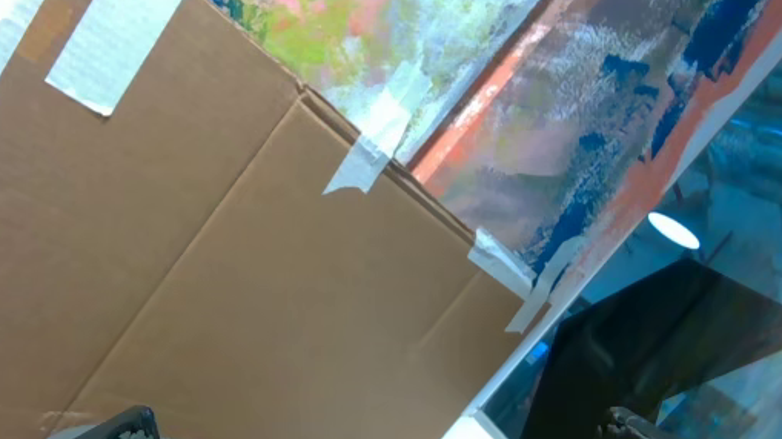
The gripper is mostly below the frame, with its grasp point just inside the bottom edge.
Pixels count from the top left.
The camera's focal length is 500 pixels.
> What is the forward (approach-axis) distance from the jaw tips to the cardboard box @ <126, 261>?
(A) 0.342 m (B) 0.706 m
A
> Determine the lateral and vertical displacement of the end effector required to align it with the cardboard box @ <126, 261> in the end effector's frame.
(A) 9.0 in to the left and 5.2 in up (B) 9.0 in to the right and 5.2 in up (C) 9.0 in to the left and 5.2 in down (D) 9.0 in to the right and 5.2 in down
C
